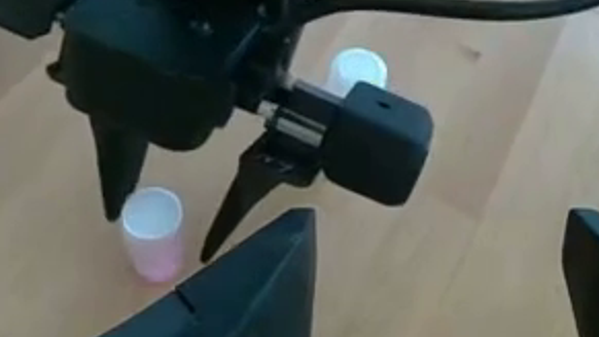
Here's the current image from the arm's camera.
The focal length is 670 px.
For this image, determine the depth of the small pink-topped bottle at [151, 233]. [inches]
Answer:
Approx. 11.8 inches
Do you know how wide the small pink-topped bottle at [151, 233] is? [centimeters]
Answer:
Approx. 2.6 centimeters
